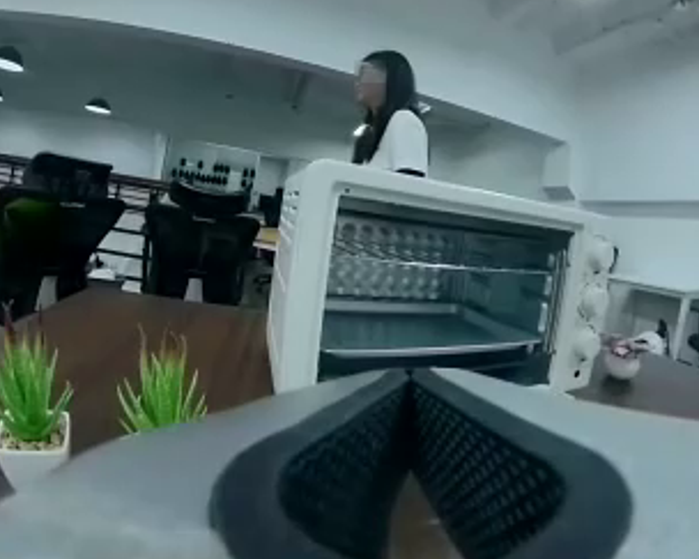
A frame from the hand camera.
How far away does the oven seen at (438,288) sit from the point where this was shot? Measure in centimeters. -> 61.3 cm.
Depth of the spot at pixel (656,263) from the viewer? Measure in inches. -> Depth: 90.3 in.
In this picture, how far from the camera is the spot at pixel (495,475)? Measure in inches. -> It's roughly 2.9 in from the lens.
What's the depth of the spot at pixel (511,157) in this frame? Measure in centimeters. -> The depth is 354.7 cm.
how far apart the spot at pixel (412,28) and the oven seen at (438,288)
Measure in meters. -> Straight line: 2.677 m.
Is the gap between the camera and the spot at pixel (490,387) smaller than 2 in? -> no
